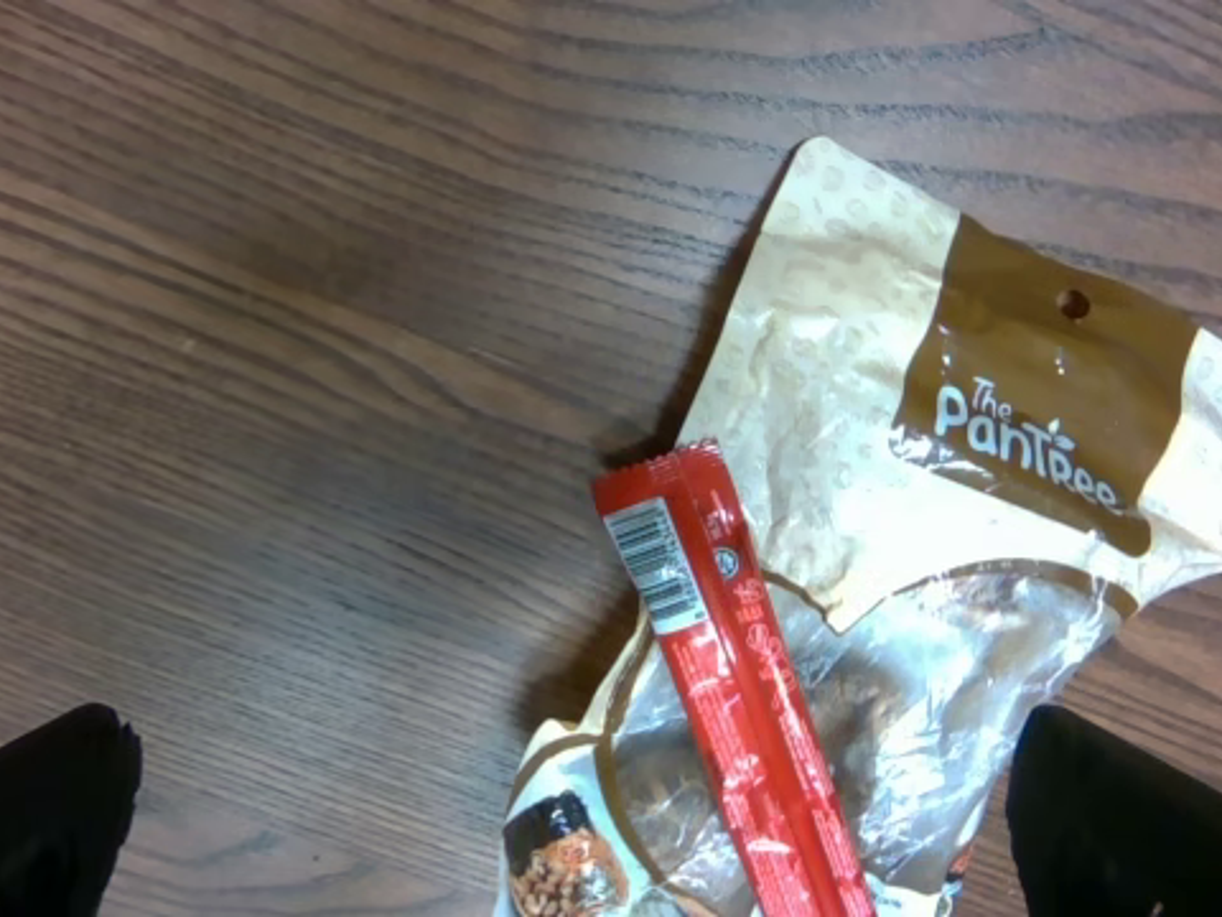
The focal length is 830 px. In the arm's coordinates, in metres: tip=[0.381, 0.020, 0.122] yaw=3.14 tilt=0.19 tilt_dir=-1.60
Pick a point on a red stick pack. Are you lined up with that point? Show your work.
Red stick pack: at (670, 508)
Going straight down, the gripper lands at: (553, 463)
Gap right in the image ≈ 0.028 m
Gap up in the image ≈ -0.006 m
Image right, in the arm's axes = (cos(yaw), sin(yaw)) = (cos(3.14), sin(3.14)) = (-1.000, 0.002)
Image up, in the arm's axes = (-sin(yaw), cos(yaw)) = (-0.002, -1.000)
Move = gap right × image right + gap up × image up = 0.028 × (-1.000, 0.002) + (-0.006) × (-0.002, -1.000) = (-0.028, 0.006) m
Target = tip + move = (0.381, 0.020) + (-0.028, 0.006) = (0.353, 0.026) m
Distance to move = √((-0.028)² + 0.006²) = 0.029 m
Lined up (within 0.02 m)? 0.029 ≥ 0.02, so no
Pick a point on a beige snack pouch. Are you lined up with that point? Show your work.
Beige snack pouch: at (1009, 444)
Going straight down, the gripper lands at: (553, 463)
Gap right in the image ≈ 0.106 m
Gap up in the image ≈ 0.012 m
Image right, in the arm's axes = (cos(yaw), sin(yaw)) = (cos(3.14), sin(3.14)) = (-1.000, 0.002)
Image up, in the arm's axes = (-sin(yaw), cos(yaw)) = (-0.002, -1.000)
Move = gap right × image right + gap up × image up = 0.106 × (-1.000, 0.002) + 0.012 × (-0.002, -1.000) = (-0.106, -0.012) m
Target = tip + move = (0.381, 0.020) + (-0.106, -0.012) = (0.275, 0.008) m
Distance to move = √((-0.106)² + (-0.012)²) = 0.107 m
Lined up (within 0.02 m)? 0.107 ≥ 0.02, so no
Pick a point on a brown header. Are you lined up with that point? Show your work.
Brown header: at (1045, 373)
Going straight down, the gripper lands at: (553, 463)
Gap right in the image ≈ 0.115 m
Gap up in the image ≈ 0.027 m
Image right, in the arm's axes = (cos(yaw), sin(yaw)) = (cos(3.14), sin(3.14)) = (-1.000, 0.002)
Image up, in the arm's axes = (-sin(yaw), cos(yaw)) = (-0.002, -1.000)
Move = gap right × image right + gap up × image up = 0.115 × (-1.000, 0.002) + 0.027 × (-0.002, -1.000) = (-0.115, -0.027) m
Target = tip + move = (0.381, 0.020) + (-0.115, -0.027) = (0.266, -0.007) m
Distance to move = √((-0.115)² + (-0.027)²) = 0.118 m
Lined up (within 0.02 m)? 0.118 ≥ 0.02, so no
